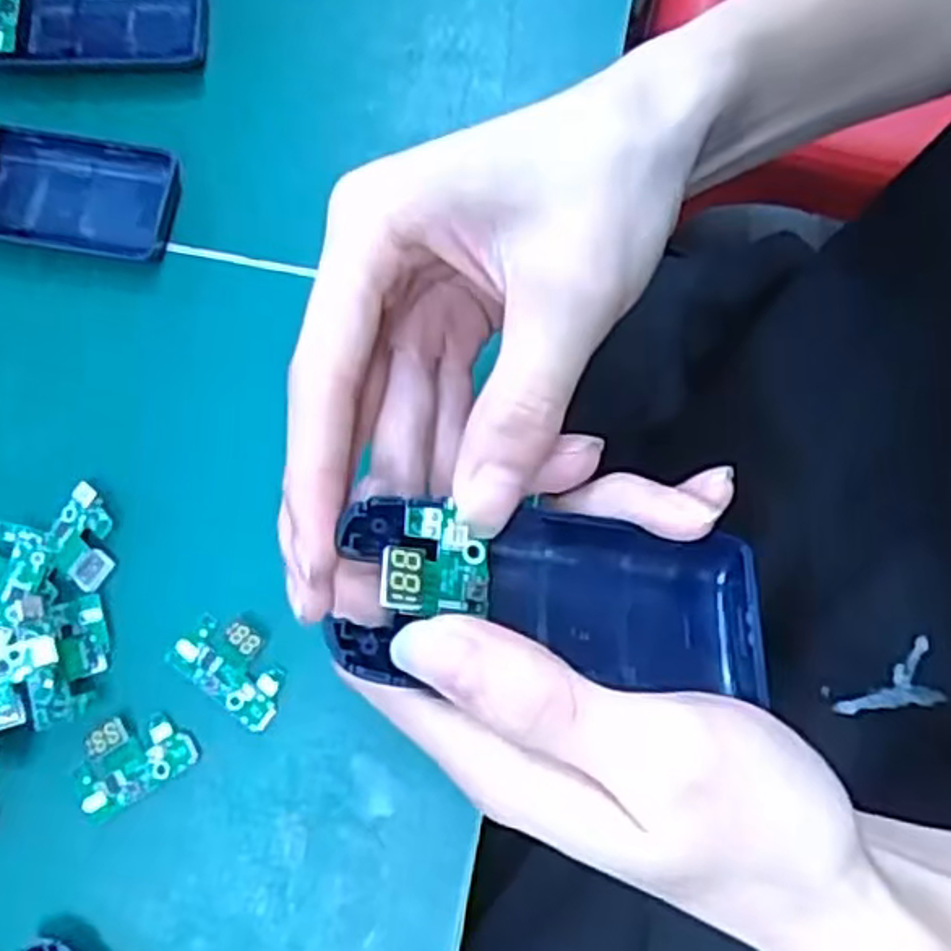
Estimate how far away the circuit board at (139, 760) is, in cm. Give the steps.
Opposite edges: (79, 807), (195, 738)
Actual span ≈ 4.4 cm
Span in pixels = √((195 − 79)² + (807 − 738)²) = 135 px
Focal length ≈ 970 px
Depth = focal length × actual span / span in pixels = 970 × 4.4 / 135 = 31.6 cm
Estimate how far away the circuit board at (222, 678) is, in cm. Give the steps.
Opposite edges: (177, 639), (273, 720)
Actual span ≈ 4.2 cm
Span in pixels = √((273 − 177)² + (720 − 639)²) = 126 px
Depth = focal length × actual span / span in pixels = 970 × 4.2 / 126 = 32.3 cm
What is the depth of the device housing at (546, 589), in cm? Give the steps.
Opposite edges: (328, 619), (764, 644)
Actual span ≈ 10.1 cm
Span in pixels = √((764 − 328)² + (644 − 619)²) = 437 px
Depth = focal length × actual span / span in pixels = 970 × 10.1 / 437 = 22.4 cm
